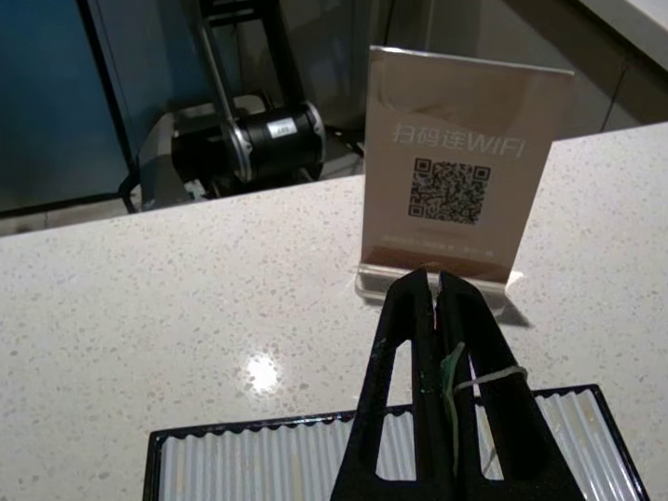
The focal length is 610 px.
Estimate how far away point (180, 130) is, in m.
1.53
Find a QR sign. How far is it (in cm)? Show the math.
Location: (448, 188)
Edge pixels: (410, 186), (484, 196)
Size in the image = sqrt((484 - 410)^2 + (196 - 186)^2) = 75 px
True size: about 4.4 cm
Depth = focal length * true size / size in the image = 610 * 4.4 / 75 = 35.8 cm
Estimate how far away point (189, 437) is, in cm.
16.4
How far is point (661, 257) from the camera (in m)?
0.45
